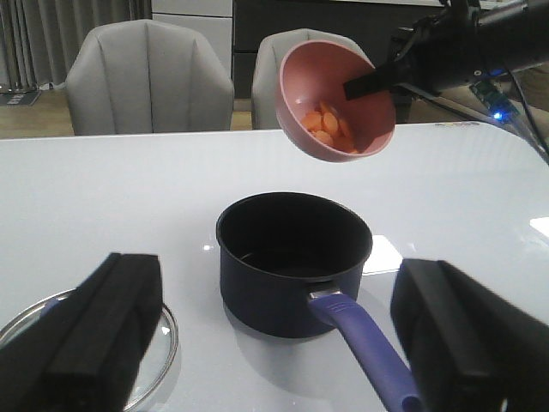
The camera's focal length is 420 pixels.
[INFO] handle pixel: (364, 344)
